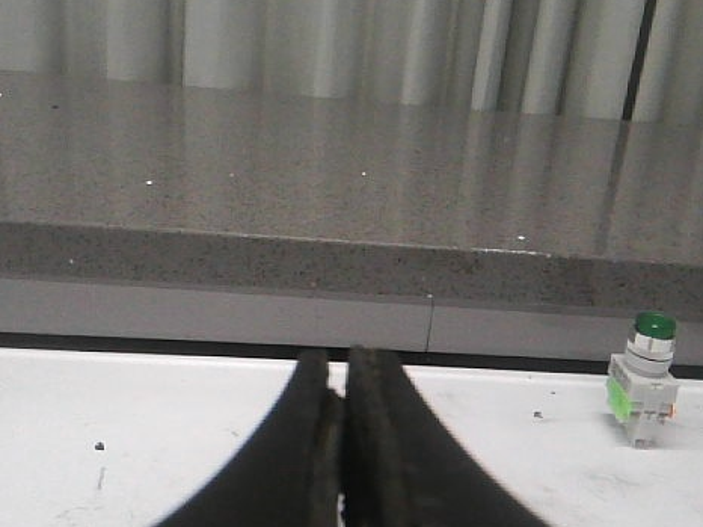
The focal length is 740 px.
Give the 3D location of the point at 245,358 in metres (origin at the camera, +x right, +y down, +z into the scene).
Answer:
(-0.079, 0.070, 0.550)

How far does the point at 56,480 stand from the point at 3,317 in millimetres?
175

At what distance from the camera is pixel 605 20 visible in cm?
107.5

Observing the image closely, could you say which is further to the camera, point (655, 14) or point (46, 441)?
point (655, 14)

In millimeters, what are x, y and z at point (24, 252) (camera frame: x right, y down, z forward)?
(-227, -8, 517)

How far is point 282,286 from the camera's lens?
535 mm

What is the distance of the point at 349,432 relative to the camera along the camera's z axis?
110mm

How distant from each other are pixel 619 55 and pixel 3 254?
915 mm

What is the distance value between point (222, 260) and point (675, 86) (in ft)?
2.89

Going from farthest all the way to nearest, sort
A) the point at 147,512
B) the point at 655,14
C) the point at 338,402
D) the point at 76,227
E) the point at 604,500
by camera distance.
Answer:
the point at 655,14 → the point at 76,227 → the point at 604,500 → the point at 147,512 → the point at 338,402

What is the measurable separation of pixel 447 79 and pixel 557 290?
656mm

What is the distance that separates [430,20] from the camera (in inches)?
41.59

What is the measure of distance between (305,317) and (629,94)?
0.80m

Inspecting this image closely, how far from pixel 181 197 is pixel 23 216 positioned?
12.1 centimetres

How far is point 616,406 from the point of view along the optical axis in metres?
0.49

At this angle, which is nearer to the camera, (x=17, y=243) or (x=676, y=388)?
(x=676, y=388)

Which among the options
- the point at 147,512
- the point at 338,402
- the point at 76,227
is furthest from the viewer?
the point at 76,227

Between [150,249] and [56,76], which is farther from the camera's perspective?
[56,76]

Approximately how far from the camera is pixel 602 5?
3.505 ft

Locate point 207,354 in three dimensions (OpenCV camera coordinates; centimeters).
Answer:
(-10.7, 6.7, 55.5)

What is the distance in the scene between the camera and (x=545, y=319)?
1.806 ft

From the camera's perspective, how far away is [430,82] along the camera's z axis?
3.621 ft

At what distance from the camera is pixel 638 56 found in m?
1.11
